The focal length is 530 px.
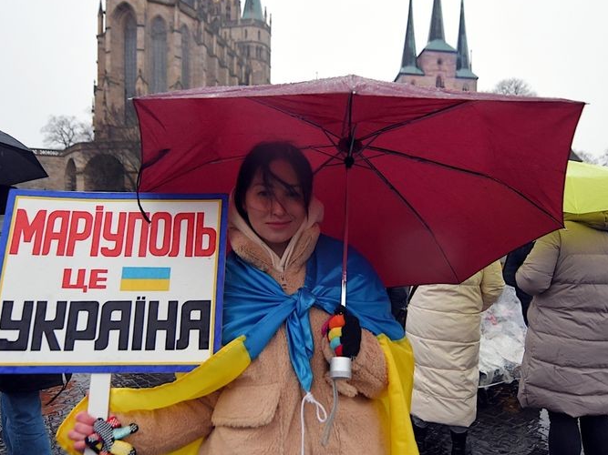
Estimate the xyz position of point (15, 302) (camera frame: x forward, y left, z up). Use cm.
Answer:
(149, 80, -21)

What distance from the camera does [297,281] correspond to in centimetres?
169

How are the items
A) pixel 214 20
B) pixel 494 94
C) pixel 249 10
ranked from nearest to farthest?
1. pixel 494 94
2. pixel 214 20
3. pixel 249 10

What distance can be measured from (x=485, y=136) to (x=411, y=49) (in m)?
65.6

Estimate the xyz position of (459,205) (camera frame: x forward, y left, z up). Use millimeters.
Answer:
(1806, -538, 76)

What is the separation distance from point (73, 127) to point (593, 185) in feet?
231

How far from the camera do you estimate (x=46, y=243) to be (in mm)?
1558

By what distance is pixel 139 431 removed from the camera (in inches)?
58.8

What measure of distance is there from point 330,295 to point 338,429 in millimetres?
406

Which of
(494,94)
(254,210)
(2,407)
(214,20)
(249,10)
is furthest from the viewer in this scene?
(249,10)

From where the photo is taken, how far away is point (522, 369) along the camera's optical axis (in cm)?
319

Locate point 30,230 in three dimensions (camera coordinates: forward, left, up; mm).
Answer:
(1556, 782, -11)

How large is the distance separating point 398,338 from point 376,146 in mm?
628

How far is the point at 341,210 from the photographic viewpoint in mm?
1965

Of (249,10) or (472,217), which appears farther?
(249,10)

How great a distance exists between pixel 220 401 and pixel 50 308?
0.55m

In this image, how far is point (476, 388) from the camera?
3928 mm

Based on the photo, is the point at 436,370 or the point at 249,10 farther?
the point at 249,10

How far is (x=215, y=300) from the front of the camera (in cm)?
155

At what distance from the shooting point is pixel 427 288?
13.2 ft

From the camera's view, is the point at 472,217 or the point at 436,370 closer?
the point at 472,217

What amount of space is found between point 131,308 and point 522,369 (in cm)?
257

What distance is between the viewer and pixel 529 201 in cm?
170
